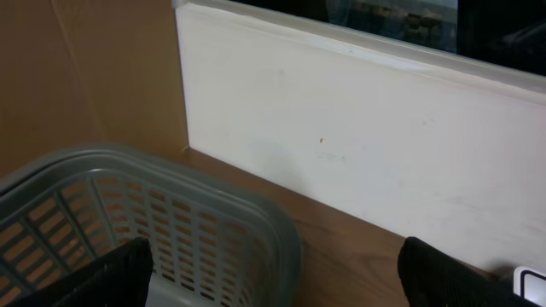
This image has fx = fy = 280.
Input: Is the basket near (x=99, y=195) further left than the gripper is? Yes or no?
Output: Yes.
Input: Guess how far the basket is from the lens. Give it in millimeters. Tell me briefly.
Output: Somewhere near 342 millimetres.
